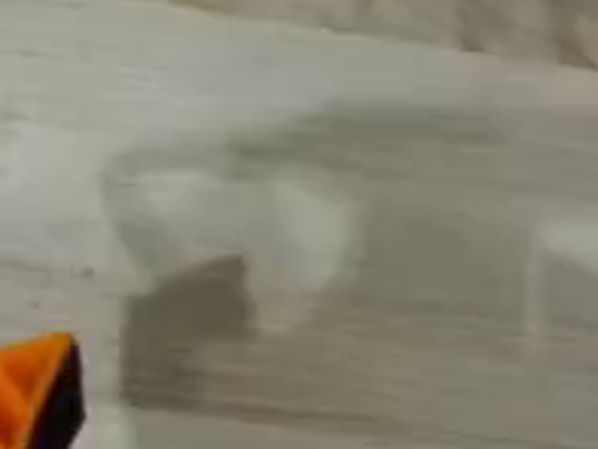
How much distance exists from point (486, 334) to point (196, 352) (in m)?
0.101

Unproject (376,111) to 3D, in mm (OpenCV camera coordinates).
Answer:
(27, -39, 387)

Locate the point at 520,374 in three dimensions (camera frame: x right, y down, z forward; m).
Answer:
(0.078, 0.053, 0.389)

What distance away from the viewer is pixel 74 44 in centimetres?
38.3

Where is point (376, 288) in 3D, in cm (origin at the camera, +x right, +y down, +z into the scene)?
(2.7, 2.3, 38.7)

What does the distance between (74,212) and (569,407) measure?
0.607ft

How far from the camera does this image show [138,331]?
1.256 feet

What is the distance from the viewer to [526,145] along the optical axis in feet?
1.279

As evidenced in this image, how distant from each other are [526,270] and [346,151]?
0.248 feet

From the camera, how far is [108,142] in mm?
383

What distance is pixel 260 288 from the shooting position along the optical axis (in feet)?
1.263

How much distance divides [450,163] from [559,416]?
0.098 meters

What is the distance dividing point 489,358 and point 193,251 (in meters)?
0.110

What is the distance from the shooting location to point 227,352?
0.384 m

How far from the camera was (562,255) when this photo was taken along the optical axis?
39.0 cm

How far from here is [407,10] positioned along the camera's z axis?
38.8 cm

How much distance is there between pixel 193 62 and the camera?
1.261ft

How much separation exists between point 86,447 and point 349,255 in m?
0.112
